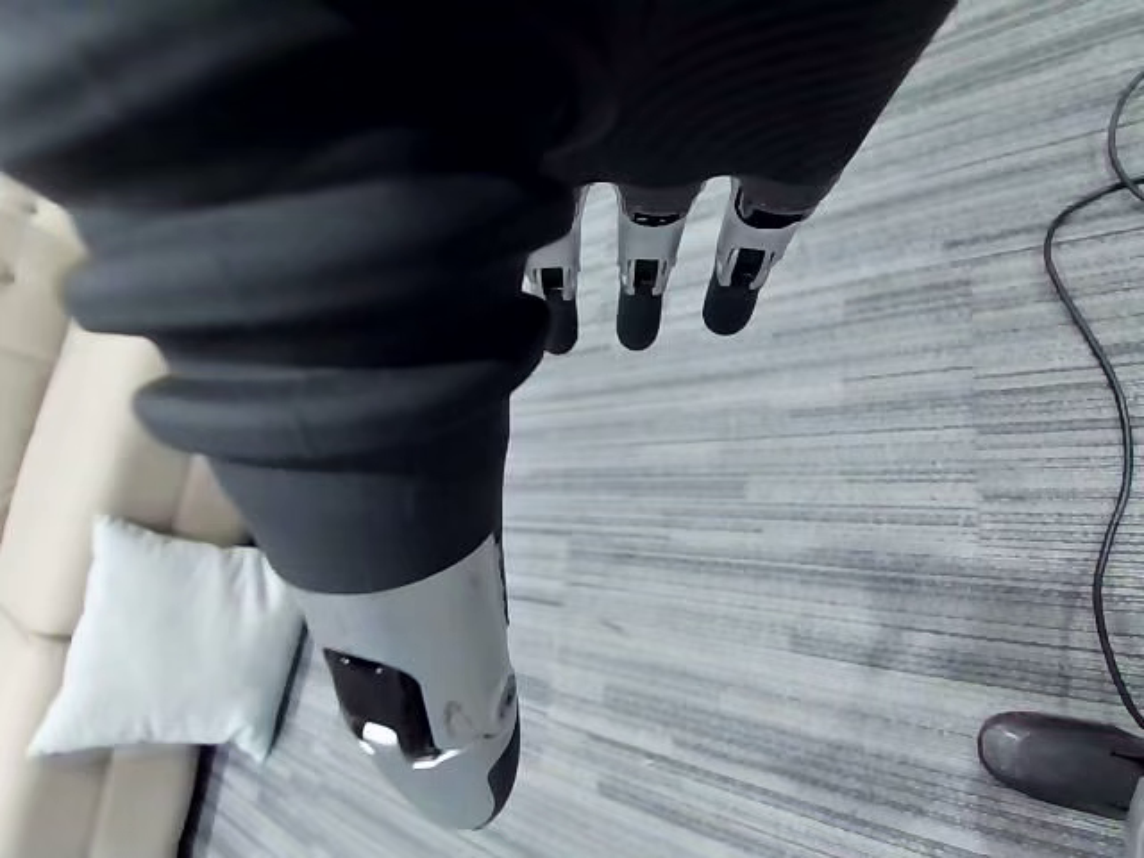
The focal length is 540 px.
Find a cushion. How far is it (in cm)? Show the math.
Location: (185, 642)
Endpoints: (151, 742), (204, 543)
Apparent span = √((204 - 151)² + (742 - 543)²) = 206 px
True span ≈ 37.9 cm
Depth = focal length × true span / apparent span = 540 × 37.9 / 206 = 99.3 cm
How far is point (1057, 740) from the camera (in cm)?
45.5
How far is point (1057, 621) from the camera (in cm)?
48.5
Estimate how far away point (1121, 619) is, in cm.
45.8
